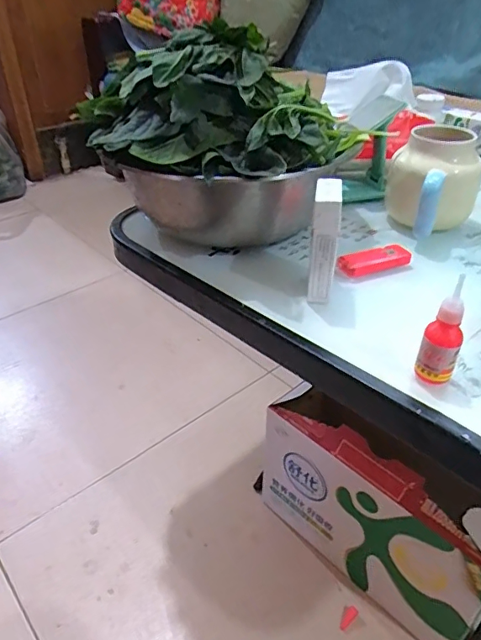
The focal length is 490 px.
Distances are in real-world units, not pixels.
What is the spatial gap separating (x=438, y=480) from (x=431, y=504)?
0.031 meters

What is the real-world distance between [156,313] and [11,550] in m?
0.660

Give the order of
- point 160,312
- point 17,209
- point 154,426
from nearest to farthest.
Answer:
point 154,426, point 160,312, point 17,209

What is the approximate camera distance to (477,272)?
0.504 m

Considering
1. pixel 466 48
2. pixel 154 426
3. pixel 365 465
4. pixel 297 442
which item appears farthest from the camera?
pixel 466 48

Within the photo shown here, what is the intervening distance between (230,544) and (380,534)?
24.7 cm

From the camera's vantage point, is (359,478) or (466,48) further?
(466,48)

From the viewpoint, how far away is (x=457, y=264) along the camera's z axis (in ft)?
1.693

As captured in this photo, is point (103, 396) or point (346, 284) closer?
point (346, 284)

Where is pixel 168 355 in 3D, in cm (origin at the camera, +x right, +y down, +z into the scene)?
(-16.7, 8.3, 114.2)

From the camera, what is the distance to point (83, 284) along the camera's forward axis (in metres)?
1.424

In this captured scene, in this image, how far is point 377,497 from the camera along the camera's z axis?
1.981ft

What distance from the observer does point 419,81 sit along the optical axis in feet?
4.975

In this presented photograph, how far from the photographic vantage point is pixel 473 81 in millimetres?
1419

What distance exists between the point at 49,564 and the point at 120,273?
877mm

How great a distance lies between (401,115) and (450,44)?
105.3 cm

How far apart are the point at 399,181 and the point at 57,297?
104.9 cm

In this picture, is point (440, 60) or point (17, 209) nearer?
point (440, 60)

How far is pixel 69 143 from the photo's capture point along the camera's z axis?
2173 millimetres

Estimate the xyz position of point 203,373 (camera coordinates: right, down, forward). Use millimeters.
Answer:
(-83, 119, 1097)

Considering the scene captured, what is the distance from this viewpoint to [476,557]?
1.685 feet

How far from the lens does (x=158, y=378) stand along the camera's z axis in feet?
3.557

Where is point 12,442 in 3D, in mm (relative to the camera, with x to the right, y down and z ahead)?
(-435, 233, 938)
